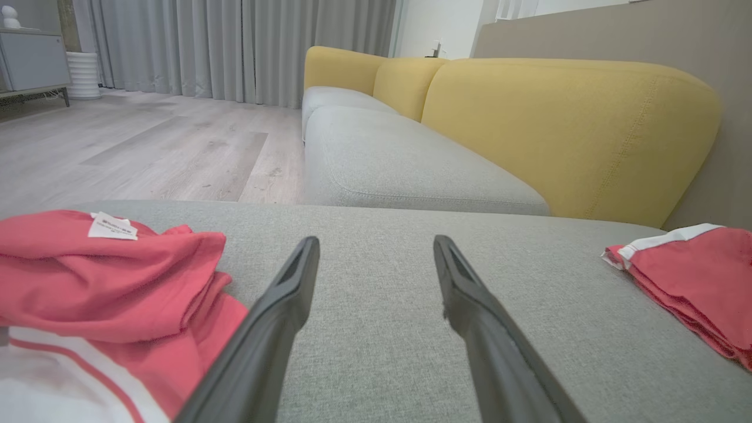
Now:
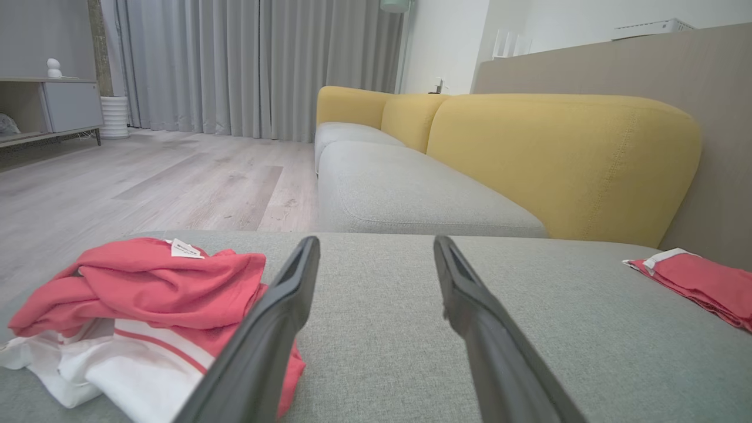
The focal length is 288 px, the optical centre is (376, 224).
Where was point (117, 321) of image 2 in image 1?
[12, 328]
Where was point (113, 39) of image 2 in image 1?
out of view
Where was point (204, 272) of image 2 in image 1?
[133, 260]
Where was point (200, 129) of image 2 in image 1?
[178, 91]
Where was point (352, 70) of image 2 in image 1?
[343, 30]
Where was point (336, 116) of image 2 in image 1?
[325, 79]
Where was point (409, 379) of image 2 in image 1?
[413, 405]
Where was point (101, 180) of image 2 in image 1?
[68, 144]
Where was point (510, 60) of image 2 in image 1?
[515, 22]
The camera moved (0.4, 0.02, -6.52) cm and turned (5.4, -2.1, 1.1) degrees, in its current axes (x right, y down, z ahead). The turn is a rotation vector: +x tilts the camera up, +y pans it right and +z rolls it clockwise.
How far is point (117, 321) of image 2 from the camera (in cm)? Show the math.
Same point in image 1: (12, 328)
Lens distortion: too large to triangulate
Depth ≈ 20.5 cm
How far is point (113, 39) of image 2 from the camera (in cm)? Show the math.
Same point in image 1: out of view, so can't triangulate
Depth ≈ 268.4 cm
